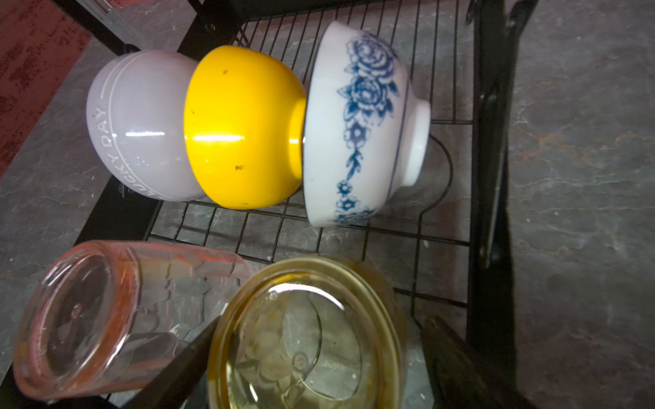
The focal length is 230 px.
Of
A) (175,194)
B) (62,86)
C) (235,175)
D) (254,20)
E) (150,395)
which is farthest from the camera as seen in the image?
(62,86)

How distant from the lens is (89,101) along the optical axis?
0.150 meters

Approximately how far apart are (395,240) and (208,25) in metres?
0.295

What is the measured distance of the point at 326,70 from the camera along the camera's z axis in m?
0.099

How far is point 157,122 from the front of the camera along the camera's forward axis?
0.148 metres

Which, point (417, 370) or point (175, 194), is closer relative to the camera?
point (417, 370)

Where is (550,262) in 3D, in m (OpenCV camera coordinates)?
(0.153, 0.040, 0.155)

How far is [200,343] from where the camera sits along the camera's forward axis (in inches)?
3.04

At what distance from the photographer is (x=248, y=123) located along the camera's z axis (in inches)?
5.08

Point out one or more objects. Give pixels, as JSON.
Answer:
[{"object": "amber tumbler", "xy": [308, 354]}]

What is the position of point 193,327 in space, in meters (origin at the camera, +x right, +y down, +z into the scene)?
(-0.073, 0.068, 0.129)

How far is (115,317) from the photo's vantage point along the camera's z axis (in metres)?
0.098

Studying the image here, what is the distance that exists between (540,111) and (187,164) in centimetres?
28.0

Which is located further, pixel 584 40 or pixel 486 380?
pixel 584 40

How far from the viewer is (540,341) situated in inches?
5.64

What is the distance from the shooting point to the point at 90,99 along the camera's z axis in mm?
150

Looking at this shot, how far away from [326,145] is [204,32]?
0.847 feet

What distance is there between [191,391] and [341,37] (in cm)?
13.9
